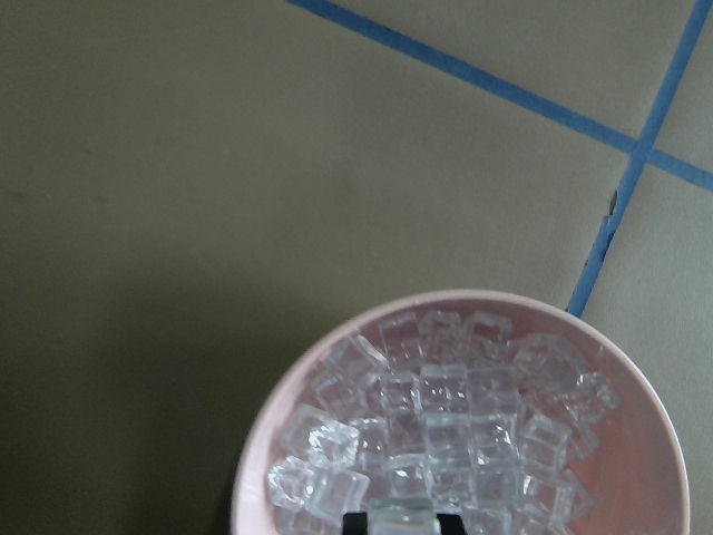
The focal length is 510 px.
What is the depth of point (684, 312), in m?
0.329
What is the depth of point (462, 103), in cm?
31.8
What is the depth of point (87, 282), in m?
0.311
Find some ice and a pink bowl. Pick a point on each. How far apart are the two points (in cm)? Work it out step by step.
Ice: pixel (291, 478), depth: about 26.2 cm
Pink bowl: pixel (635, 479), depth: about 25.6 cm
Gap across the image: about 17.3 cm
Depth gap = 26.2 - 25.6 = 0.6 cm
Total distance = sqrt(gap across the image^2 + depth gap^2) = sqrt(17.3^2 + 0.6^2) = 17.3 cm
